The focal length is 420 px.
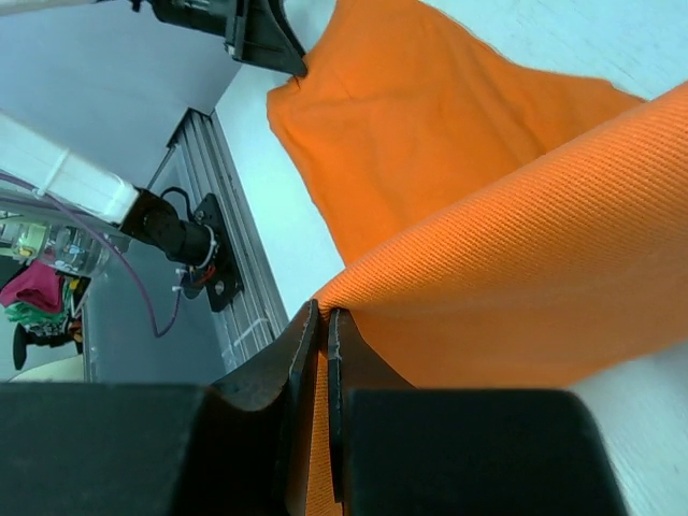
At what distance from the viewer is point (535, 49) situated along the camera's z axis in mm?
350

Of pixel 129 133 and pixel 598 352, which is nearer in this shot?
pixel 598 352

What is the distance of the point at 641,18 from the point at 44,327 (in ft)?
6.622

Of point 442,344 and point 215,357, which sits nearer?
point 442,344

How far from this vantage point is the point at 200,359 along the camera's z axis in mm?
622

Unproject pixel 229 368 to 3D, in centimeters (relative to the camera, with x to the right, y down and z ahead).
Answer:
(-15.5, 14.0, 56.6)

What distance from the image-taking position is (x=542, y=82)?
33.3 cm

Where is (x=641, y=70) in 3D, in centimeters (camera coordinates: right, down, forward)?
(20.9, -13.7, 29.3)

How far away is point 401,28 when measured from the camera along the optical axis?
43.5 centimetres

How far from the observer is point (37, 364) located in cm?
158.1

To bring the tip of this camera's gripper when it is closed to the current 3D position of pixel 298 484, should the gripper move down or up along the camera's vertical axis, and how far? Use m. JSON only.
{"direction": "down", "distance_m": 0.022}

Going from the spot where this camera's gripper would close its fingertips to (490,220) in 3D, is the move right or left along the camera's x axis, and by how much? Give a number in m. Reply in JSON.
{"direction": "right", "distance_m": 0.048}

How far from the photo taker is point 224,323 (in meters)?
0.595

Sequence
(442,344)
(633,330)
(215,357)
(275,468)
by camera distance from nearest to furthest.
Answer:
(275,468), (442,344), (633,330), (215,357)

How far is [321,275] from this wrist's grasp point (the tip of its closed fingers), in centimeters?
32.7

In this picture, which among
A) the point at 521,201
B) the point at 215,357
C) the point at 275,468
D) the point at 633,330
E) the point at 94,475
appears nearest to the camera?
the point at 94,475

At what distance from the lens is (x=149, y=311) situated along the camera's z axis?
757 mm

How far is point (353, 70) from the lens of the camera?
458mm

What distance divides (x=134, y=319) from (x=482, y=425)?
89.2 centimetres

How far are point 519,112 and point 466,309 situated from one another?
0.252 m

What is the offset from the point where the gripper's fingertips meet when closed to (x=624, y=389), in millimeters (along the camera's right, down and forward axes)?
(184, 63, 116)

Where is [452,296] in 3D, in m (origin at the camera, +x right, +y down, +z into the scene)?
(0.034, 0.010, 0.133)

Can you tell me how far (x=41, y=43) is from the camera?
2.065 ft

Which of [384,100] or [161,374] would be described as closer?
[384,100]

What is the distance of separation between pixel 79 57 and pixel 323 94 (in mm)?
449

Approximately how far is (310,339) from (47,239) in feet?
3.265

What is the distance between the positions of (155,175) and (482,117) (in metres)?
0.736
